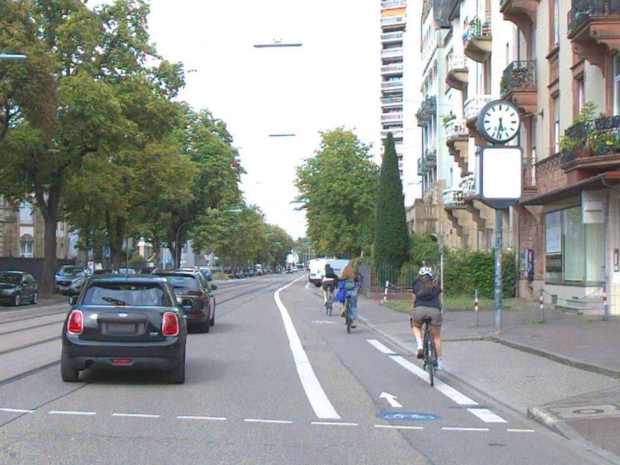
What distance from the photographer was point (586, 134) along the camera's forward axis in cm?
3050

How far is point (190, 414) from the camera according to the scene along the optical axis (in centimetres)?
1111

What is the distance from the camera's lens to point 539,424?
11106mm

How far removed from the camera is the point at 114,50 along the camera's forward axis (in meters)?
54.1

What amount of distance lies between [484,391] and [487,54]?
37.7 m

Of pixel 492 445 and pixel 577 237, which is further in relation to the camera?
pixel 577 237

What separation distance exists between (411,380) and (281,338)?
834cm

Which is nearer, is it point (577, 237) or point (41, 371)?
point (41, 371)

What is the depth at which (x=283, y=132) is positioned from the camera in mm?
64522

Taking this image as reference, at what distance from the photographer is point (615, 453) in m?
9.19

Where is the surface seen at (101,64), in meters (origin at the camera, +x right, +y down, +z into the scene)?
(-10.01, -7.67, 49.66)

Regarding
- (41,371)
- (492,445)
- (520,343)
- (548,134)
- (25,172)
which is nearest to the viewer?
(492,445)

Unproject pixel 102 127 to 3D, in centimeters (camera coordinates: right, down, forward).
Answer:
(-938, -450, 4673)

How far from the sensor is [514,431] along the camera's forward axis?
10.5m

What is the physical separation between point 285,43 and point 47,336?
1677 cm

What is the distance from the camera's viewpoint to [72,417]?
35.0ft

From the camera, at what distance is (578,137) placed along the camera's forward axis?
1203 inches

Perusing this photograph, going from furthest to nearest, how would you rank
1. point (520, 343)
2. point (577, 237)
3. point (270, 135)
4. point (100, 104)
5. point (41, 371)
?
point (270, 135), point (100, 104), point (577, 237), point (520, 343), point (41, 371)

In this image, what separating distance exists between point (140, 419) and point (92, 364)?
288 cm

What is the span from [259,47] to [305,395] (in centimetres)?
2472

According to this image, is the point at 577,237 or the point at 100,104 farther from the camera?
the point at 100,104

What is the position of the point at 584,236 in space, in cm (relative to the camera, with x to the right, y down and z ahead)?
(856, 13, 3294)

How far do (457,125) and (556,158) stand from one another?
19.7 metres
